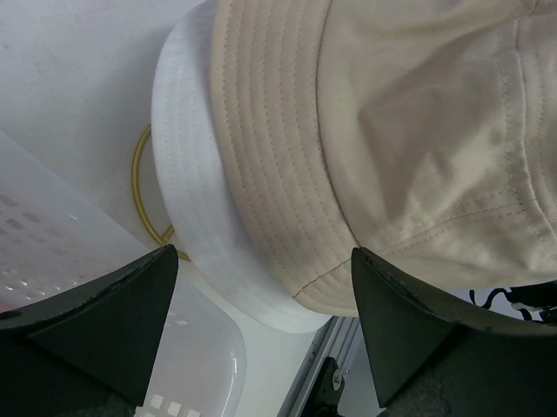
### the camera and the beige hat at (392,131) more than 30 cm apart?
no

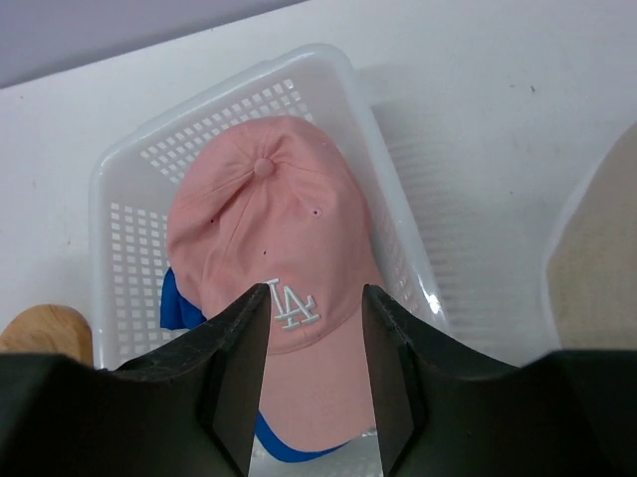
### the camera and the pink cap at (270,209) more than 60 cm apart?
no

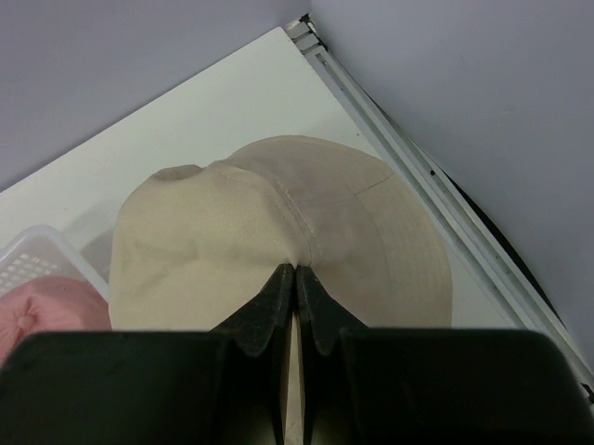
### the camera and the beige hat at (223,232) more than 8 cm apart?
yes

